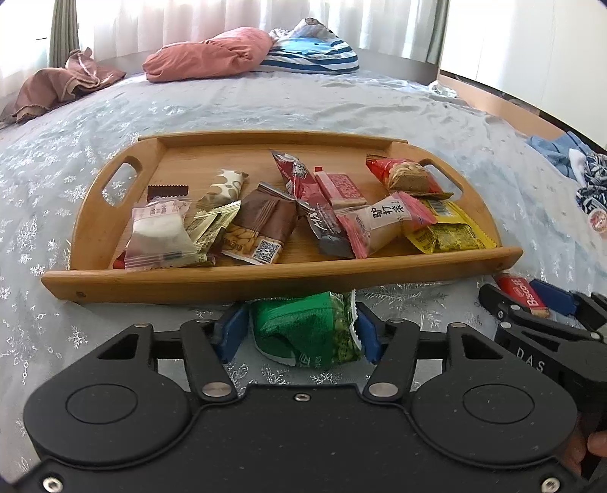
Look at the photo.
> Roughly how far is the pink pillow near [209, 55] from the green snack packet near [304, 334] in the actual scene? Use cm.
About 106.8 centimetres
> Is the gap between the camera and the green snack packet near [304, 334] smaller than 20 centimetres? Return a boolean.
True
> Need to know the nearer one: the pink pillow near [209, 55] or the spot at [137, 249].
The spot at [137, 249]
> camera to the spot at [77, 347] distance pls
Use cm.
About 11.8 centimetres
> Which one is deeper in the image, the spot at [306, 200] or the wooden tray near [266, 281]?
The spot at [306, 200]
